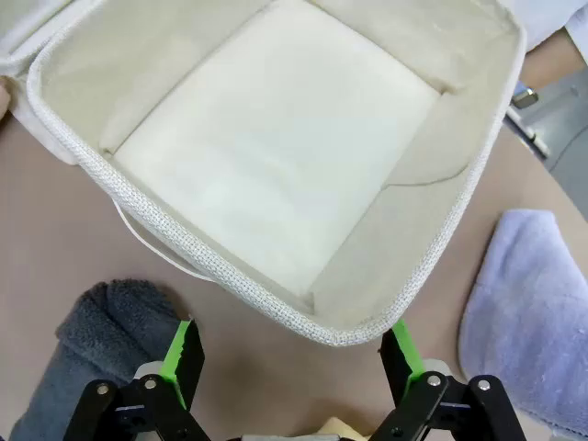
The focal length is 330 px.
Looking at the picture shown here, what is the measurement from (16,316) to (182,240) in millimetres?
233

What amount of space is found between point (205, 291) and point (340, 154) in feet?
0.512

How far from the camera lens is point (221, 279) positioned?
11.6 cm

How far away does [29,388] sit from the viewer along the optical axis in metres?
0.198

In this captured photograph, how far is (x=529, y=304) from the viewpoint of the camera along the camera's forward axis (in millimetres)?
198

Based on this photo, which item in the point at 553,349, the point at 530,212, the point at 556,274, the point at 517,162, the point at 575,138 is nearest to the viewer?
the point at 553,349

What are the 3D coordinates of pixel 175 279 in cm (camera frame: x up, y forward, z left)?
(-4.0, 23.9, 9.0)

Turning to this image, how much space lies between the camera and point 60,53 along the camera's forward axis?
0.422 ft

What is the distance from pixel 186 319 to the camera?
23.5 centimetres

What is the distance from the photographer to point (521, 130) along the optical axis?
1343 mm

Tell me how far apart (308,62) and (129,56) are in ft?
0.548

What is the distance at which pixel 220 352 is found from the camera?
23.5cm

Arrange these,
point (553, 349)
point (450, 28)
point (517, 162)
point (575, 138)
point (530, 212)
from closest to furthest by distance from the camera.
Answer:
point (553, 349), point (450, 28), point (530, 212), point (517, 162), point (575, 138)

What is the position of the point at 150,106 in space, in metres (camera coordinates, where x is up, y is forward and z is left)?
(0.101, 0.246, 0.119)

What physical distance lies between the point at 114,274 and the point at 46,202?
0.094 metres

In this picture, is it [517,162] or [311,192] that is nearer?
[311,192]

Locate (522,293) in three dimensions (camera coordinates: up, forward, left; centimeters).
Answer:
(-5.1, 21.3, -17.8)

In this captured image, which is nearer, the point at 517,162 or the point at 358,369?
the point at 358,369

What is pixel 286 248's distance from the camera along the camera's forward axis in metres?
0.254

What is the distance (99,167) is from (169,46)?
6.02 inches

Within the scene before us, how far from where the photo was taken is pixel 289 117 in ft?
0.899

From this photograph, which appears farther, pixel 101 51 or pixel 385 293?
pixel 101 51

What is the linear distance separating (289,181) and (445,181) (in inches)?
5.19
